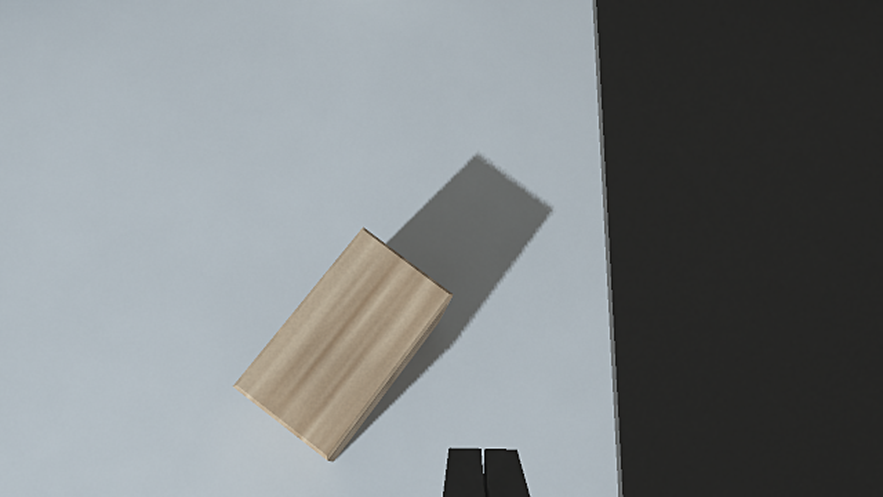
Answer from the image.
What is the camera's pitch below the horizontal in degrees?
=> 74°
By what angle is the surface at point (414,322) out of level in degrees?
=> 0°
